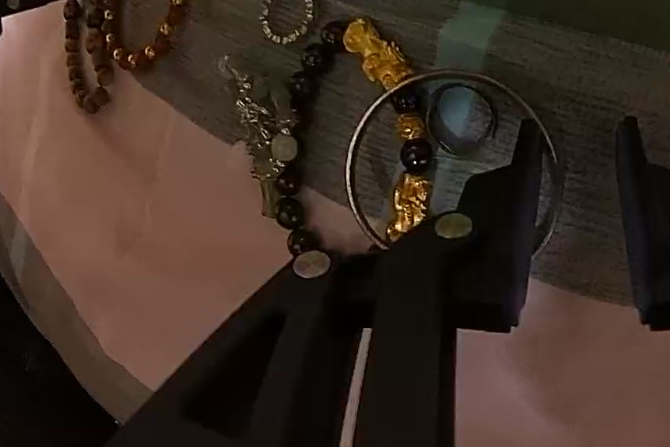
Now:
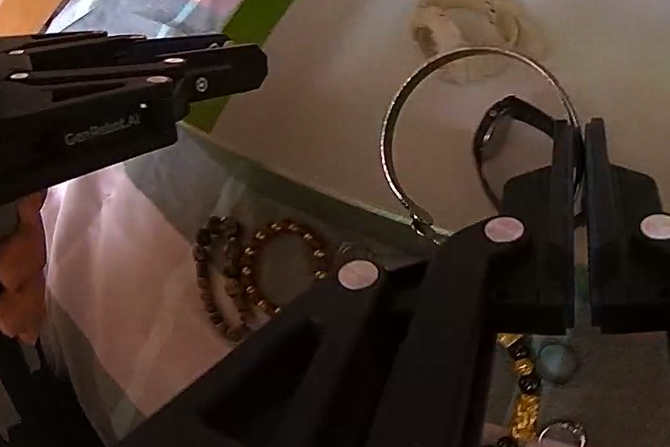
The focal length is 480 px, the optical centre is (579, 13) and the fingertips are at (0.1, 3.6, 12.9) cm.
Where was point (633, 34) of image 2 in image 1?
out of view
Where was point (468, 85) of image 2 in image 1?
out of view
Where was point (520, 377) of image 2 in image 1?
[404, 145]
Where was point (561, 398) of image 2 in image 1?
[466, 172]
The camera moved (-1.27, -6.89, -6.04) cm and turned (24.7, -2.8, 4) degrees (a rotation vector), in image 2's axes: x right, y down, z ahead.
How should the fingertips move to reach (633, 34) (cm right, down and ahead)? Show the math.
In image 1: out of view, so can't triangulate
Depth ≈ 29.5 cm
Right of the camera = (x - centre x) × depth / focal length = (633 - 579) × 29.5 / 480 = 3.3 cm
Down from the camera = (y - centre y) × depth / focal length = (34 - 13) × 29.5 / 480 = 1.3 cm
From the fingertips = (right, down, depth) - fingertips = (3.3, 1.3, 29.5) - (0.1, 3.6, 12.9) = (3.2, -2.3, 16.6) cm
Between the fingers? no
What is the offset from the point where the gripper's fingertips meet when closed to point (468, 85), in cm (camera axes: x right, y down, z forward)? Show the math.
In image 1: out of view, so can't triangulate
Depth ≈ 27.4 cm
Right of the camera ≈ -6.5 cm
Down from the camera ≈ 4.2 cm
From the fingertips = (right, down, depth) - fingertips = (-6.5, 4.2, 27.4) - (0.1, 3.6, 12.9) = (-6.6, 0.6, 14.5) cm
Between the fingers? no
